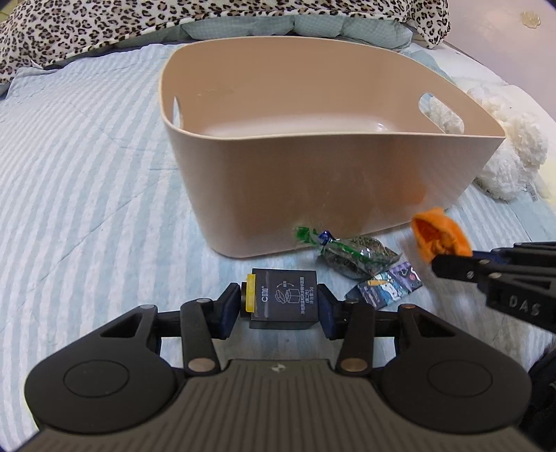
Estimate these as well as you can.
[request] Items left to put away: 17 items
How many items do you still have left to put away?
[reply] I have 17 items left to put away.
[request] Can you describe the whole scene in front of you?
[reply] A large beige tub sits on a pale striped fabric surface, with several small packets lying in front of it. Black gripper parts are at the bottom of the view, close around a dark item with a yellow edge. Leopard-print fabric and something white and fluffy can be seen in the background.
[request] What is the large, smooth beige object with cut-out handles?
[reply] It is an open plastic tub.
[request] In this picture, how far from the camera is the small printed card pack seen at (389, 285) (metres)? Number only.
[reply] 0.167
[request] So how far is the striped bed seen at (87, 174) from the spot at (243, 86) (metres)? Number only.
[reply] 0.199
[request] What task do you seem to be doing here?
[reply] Picking up small packets beside a tub
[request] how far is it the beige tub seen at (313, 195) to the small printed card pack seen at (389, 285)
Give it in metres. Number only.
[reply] 0.088
